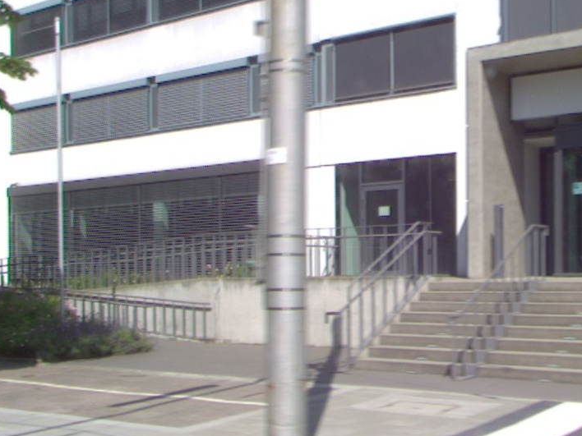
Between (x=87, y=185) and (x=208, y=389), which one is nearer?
(x=208, y=389)

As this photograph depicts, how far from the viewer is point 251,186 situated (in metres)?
22.4

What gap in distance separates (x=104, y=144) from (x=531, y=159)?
47.2 feet

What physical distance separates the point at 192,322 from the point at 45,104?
13.9m

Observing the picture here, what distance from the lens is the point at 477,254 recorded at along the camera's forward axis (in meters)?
15.1

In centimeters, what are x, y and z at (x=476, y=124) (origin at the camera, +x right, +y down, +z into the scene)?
(355, -173, 1525)

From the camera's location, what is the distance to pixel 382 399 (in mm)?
9158

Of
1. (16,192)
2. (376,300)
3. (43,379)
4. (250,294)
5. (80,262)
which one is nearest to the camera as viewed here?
(43,379)

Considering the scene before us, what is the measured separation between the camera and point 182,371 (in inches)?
486

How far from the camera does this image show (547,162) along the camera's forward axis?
18.3 metres

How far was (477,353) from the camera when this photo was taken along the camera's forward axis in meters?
10.9

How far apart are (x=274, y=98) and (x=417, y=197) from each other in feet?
59.0

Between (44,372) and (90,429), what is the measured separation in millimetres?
5193

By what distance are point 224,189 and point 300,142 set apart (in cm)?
1692

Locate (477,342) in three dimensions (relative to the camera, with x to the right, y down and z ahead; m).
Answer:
(2.60, 1.68, 10.96)

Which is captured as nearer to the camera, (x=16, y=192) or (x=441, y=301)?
(x=441, y=301)

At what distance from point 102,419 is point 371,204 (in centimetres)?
1431

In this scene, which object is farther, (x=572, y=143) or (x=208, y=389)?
(x=572, y=143)

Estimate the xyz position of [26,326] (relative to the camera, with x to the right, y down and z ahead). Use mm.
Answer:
(-4659, 1898, 15256)

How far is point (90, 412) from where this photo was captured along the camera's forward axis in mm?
9222

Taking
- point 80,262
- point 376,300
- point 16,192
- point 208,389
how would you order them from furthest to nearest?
point 16,192 > point 80,262 > point 376,300 > point 208,389

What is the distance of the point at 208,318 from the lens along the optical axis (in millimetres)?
17439

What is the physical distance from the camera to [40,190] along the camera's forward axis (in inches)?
1124
